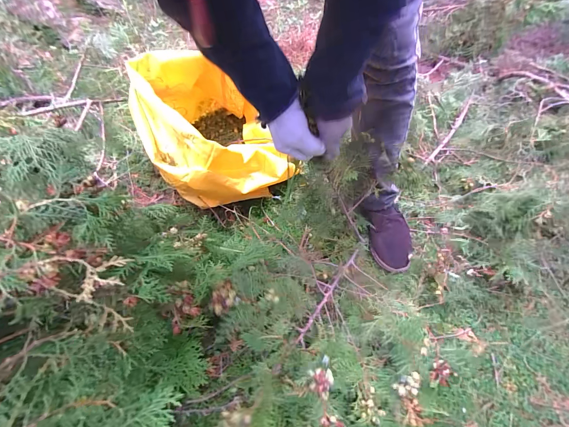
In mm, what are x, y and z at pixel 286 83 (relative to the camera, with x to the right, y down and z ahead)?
(3, -172, 378)

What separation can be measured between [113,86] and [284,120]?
0.925m

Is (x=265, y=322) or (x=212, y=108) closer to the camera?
(x=265, y=322)

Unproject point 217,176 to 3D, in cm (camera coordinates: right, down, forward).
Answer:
(-14.8, -8.1, 63.5)

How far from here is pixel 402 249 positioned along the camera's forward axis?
26.79 inches

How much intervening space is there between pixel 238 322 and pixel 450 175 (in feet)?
2.473

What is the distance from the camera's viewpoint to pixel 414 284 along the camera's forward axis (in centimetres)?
61.4

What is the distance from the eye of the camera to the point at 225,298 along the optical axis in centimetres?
45.0

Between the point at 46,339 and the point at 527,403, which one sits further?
the point at 527,403

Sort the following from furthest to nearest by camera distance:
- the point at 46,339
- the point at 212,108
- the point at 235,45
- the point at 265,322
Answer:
1. the point at 212,108
2. the point at 265,322
3. the point at 235,45
4. the point at 46,339

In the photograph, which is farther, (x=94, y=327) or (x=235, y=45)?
(x=235, y=45)

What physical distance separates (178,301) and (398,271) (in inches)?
19.10

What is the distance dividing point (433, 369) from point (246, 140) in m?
0.673

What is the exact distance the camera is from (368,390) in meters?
0.477

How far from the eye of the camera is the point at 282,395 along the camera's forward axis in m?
0.441

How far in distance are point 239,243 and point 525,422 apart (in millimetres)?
636

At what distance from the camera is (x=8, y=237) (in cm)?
27.4

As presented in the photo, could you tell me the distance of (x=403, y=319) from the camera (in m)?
0.527

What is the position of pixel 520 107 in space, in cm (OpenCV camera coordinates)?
(85.9, -38.6, 104.1)

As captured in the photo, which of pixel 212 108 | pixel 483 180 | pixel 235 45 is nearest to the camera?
pixel 235 45

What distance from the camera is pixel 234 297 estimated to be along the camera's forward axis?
45.6 cm

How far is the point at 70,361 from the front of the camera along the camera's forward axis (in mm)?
292

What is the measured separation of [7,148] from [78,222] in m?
0.108
